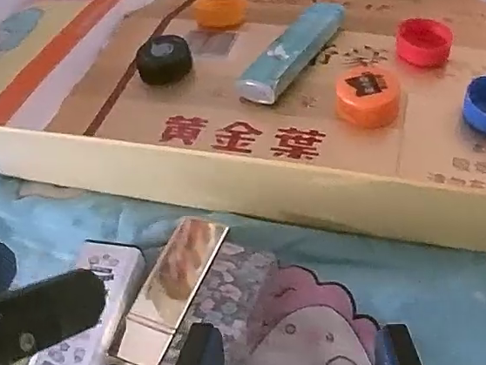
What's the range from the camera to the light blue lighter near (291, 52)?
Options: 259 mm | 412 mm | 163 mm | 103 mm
259 mm
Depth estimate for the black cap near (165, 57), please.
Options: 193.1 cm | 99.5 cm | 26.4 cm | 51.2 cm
26.4 cm
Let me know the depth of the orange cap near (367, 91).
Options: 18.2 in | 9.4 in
9.4 in
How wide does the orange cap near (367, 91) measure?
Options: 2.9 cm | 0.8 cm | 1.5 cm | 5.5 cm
2.9 cm
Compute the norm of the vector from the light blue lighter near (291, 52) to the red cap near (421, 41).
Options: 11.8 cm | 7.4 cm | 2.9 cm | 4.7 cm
7.4 cm
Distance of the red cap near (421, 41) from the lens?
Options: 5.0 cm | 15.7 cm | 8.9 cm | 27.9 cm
27.9 cm
